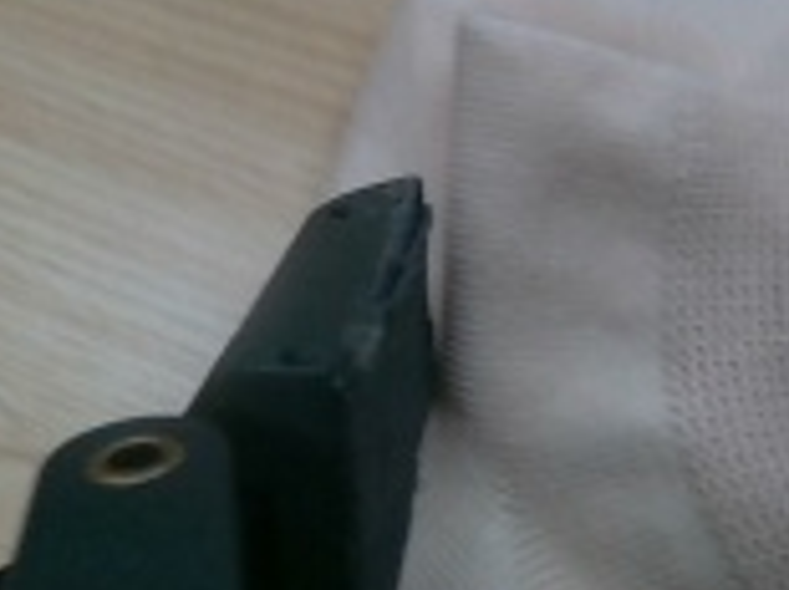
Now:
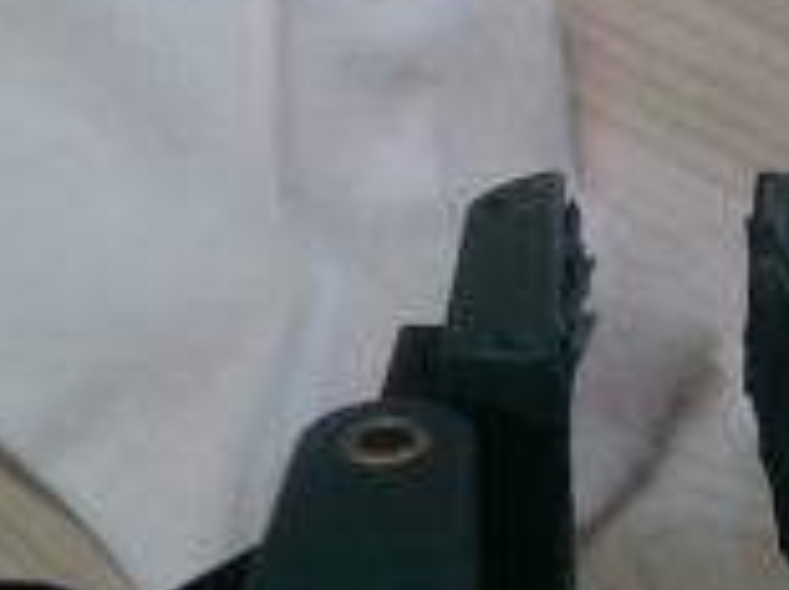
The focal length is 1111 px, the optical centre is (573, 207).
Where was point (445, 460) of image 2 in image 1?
on the gripper
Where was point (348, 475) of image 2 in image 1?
on the gripper
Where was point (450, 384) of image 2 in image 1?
on the gripper
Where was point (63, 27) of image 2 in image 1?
out of view
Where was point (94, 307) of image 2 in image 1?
out of view
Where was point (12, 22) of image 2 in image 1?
out of view
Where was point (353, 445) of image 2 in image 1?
on the gripper
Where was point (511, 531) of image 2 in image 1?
on the gripper
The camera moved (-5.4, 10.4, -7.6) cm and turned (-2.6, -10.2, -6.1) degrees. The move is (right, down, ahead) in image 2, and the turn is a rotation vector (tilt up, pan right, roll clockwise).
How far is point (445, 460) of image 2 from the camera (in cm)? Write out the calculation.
In image 1: it moves with the camera, so can't triangulate
Depth by eye ≈ 6.8 cm
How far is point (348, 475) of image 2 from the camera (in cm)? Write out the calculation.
In image 1: it moves with the camera, so can't triangulate
Depth by eye ≈ 6.7 cm
